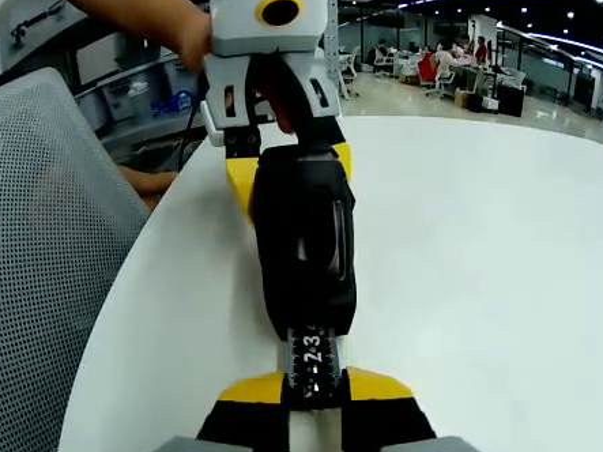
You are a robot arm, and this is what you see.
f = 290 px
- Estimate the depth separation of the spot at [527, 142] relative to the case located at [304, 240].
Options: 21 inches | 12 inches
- 12 inches
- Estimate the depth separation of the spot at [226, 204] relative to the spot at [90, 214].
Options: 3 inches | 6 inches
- 3 inches
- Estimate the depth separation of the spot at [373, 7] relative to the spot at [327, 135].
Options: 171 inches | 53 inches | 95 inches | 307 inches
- 171 inches
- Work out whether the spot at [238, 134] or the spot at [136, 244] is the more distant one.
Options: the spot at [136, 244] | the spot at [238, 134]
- the spot at [136, 244]
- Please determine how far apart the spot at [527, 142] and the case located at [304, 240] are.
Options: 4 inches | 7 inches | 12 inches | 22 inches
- 22 inches
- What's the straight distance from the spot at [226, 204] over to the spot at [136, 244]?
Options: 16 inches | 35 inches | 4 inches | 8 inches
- 4 inches
